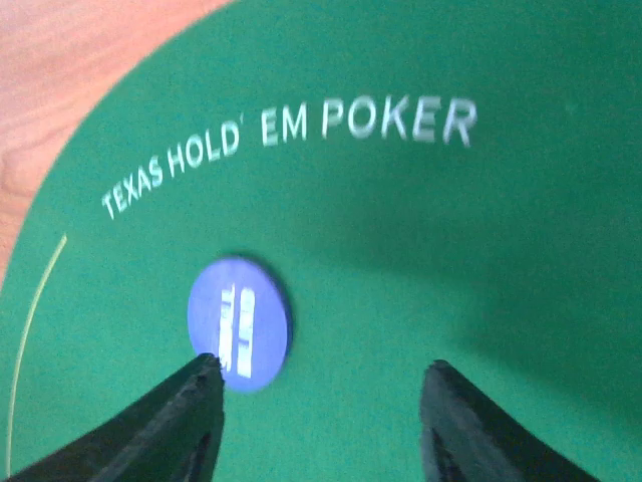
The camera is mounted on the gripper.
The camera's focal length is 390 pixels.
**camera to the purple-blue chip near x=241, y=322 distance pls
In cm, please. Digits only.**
13.9

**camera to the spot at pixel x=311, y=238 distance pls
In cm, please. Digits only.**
12.7

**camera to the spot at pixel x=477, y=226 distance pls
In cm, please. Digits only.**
10.2

